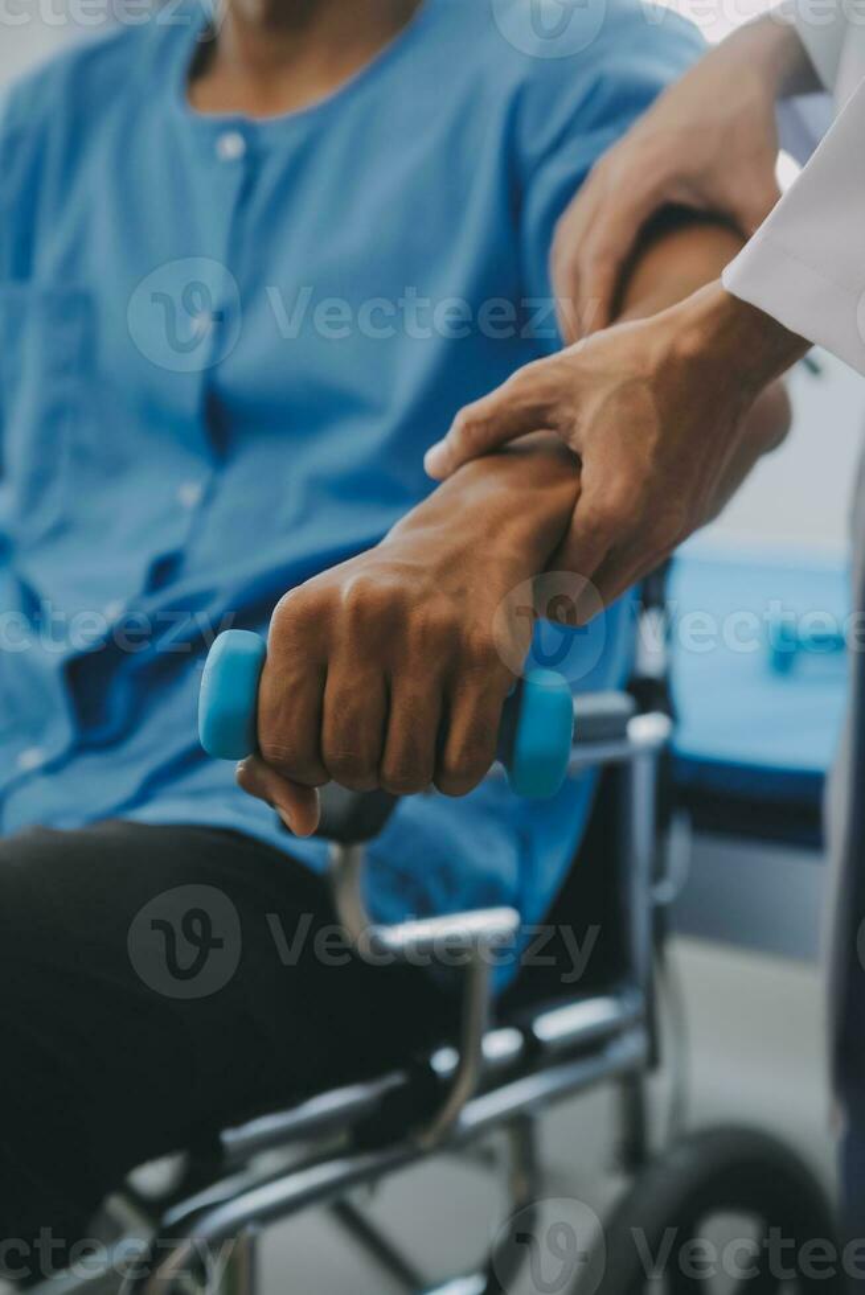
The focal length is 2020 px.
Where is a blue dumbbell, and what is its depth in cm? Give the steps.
Position in the image: (516, 738)
Edges: (201, 690), (572, 738)
Size in the image = sqrt((572 - 201)^2 + (738 - 690)^2) = 374 px
Physical size: about 16.0 cm
Depth = focal length * physical size / size in the image = 2020 * 16.0 / 374 = 86.4 cm
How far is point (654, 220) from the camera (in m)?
1.068
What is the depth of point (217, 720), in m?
0.851
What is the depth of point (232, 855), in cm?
122.3
